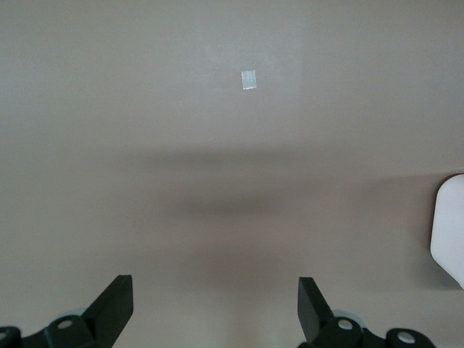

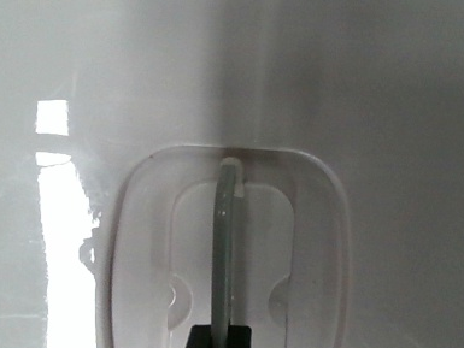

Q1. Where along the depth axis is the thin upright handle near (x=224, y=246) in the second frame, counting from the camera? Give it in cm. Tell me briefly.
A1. Approximately 18.4 cm.

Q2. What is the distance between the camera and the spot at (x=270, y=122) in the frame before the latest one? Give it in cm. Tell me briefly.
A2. About 46.2 cm.

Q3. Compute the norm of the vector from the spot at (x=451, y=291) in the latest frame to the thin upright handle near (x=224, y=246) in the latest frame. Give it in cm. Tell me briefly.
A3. ~10.6 cm

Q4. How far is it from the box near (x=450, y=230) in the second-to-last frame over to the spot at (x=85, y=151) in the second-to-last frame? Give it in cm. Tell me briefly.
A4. It comes to 63.8 cm.

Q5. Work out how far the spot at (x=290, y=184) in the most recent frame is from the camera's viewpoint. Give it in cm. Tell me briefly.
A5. Roughly 19.3 cm from the viewpoint.

